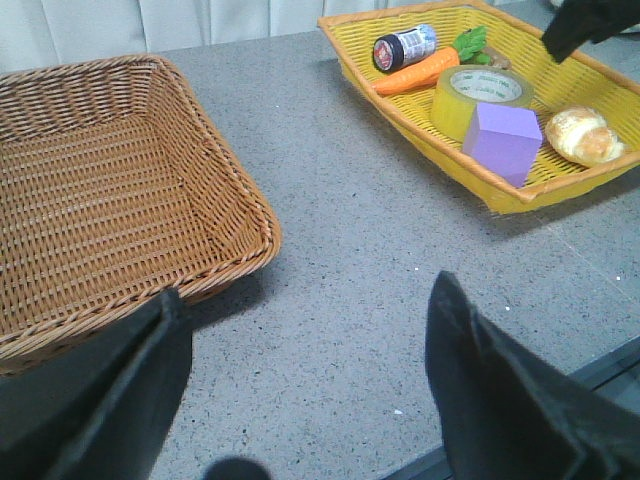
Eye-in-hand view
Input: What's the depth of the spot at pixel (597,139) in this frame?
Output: Roughly 51.7 centimetres.
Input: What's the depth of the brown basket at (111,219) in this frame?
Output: Roughly 43.4 centimetres.
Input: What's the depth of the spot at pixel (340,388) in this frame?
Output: Roughly 34.9 centimetres.
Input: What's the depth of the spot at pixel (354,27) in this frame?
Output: Roughly 65.9 centimetres.
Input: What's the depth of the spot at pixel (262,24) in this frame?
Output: Roughly 75.6 centimetres.
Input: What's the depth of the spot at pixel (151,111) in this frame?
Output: Roughly 54.8 centimetres.
